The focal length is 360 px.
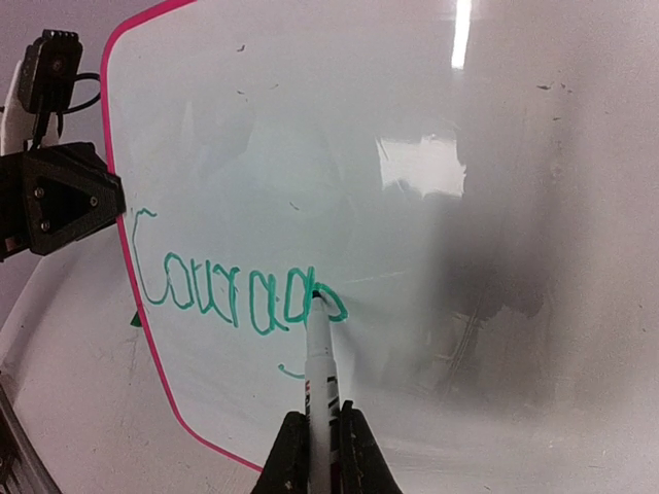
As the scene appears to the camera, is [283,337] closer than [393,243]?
No

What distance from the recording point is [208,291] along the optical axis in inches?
6.50

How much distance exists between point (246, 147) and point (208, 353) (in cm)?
11.6

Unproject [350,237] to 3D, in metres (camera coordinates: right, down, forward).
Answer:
(0.010, -0.004, 0.123)

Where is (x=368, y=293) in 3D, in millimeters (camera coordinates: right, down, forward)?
(17, 17, 128)

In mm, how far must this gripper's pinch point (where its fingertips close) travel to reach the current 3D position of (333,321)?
50

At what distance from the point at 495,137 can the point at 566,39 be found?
38mm

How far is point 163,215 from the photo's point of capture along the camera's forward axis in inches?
6.38

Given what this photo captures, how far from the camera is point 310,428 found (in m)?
0.085

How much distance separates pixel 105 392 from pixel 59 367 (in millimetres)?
113

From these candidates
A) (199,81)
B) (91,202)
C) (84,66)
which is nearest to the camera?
(199,81)

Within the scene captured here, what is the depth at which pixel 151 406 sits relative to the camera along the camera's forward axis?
11.75 inches

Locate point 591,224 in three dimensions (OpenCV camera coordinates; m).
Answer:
(0.082, -0.007, 0.086)

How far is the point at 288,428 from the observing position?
0.080 m

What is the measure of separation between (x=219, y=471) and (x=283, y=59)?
29.5cm

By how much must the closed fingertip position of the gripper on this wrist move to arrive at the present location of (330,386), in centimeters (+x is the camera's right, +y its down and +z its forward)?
(0.0, -1.1, 0.5)

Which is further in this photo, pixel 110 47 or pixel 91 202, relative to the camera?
pixel 91 202

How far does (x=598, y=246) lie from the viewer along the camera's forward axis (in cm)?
8.7

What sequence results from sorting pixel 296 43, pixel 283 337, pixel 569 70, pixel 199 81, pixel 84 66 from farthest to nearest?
pixel 84 66 > pixel 283 337 > pixel 199 81 > pixel 296 43 > pixel 569 70

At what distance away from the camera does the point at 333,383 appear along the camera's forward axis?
101 millimetres

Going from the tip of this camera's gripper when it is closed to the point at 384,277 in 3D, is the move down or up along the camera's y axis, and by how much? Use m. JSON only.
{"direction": "up", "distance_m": 0.041}

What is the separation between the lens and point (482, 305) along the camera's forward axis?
0.110 meters

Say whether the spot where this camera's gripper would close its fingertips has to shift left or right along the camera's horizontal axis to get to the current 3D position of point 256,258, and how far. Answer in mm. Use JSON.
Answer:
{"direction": "left", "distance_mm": 29}

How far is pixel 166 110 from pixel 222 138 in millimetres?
36

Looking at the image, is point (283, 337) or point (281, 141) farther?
point (283, 337)

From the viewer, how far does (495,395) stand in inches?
4.67

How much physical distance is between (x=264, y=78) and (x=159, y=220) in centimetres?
9.1
